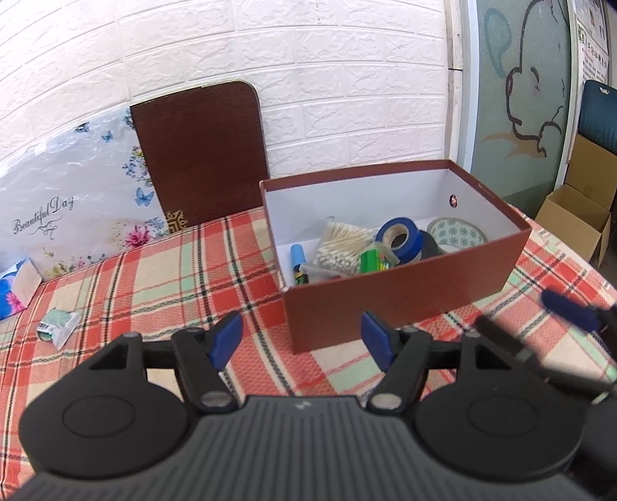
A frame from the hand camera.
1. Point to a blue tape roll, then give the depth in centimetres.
<399, 235>, 34 centimetres
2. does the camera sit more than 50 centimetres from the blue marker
no
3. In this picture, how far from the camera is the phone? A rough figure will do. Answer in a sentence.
I don't see the phone anywhere in the frame.
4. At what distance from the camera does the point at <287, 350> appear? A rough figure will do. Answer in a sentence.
The distance from the camera to the point at <287, 350> is 28 centimetres.
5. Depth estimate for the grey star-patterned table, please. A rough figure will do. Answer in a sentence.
I'd need a view that shows the grey star-patterned table, and this one doesn't.
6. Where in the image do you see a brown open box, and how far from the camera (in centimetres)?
<404, 301>, 25 centimetres
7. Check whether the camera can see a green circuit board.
no
